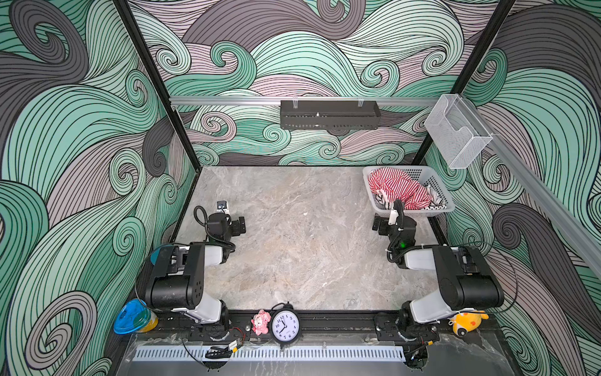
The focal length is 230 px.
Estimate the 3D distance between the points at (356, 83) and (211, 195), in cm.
82.9
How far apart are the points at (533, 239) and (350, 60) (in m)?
0.812
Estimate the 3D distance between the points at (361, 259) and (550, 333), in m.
0.522
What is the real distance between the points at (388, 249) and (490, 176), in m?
0.445
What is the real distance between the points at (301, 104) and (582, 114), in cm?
80.0
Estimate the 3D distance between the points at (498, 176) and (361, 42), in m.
0.658
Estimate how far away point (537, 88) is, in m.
0.635
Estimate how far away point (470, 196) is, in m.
0.886
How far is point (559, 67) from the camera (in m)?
0.578
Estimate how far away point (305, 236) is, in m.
0.975
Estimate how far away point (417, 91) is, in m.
0.954
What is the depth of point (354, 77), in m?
0.912
